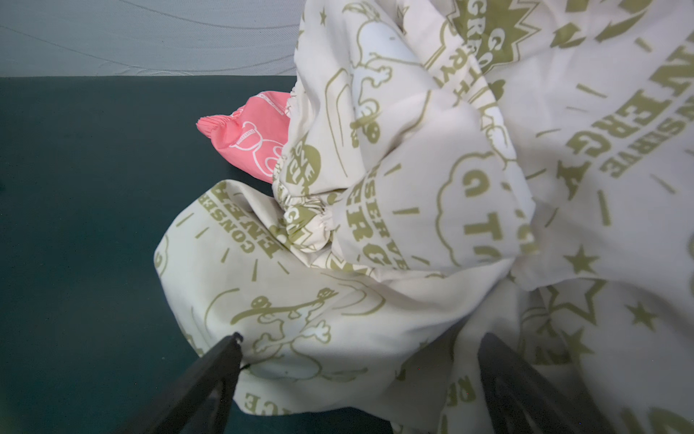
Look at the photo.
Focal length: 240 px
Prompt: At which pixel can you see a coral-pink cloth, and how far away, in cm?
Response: (251, 131), 23.9 cm

